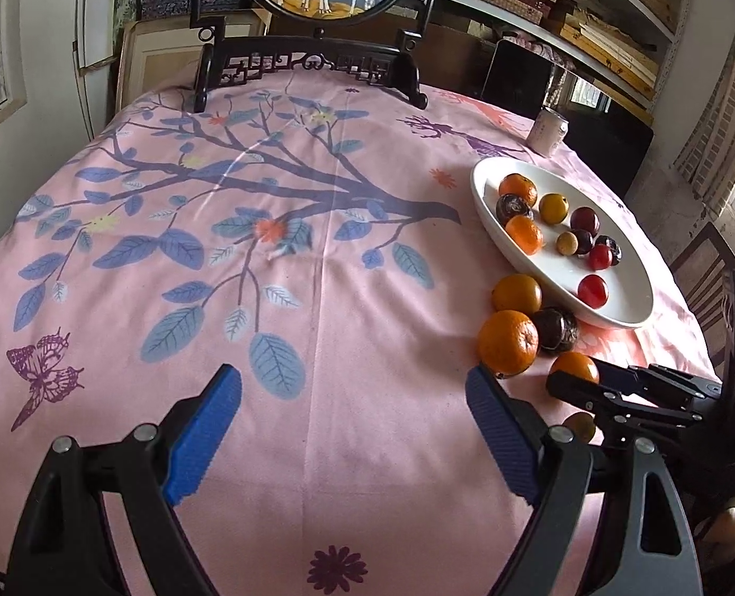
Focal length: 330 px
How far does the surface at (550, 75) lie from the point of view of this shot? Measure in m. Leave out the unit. 0.907
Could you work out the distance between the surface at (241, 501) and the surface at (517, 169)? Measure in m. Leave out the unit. 0.426
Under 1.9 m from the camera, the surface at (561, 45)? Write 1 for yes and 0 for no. 1
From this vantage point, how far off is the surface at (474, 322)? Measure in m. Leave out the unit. 0.223
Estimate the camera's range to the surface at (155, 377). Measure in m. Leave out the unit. 0.145
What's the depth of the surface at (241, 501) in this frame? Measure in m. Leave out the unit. 0.122
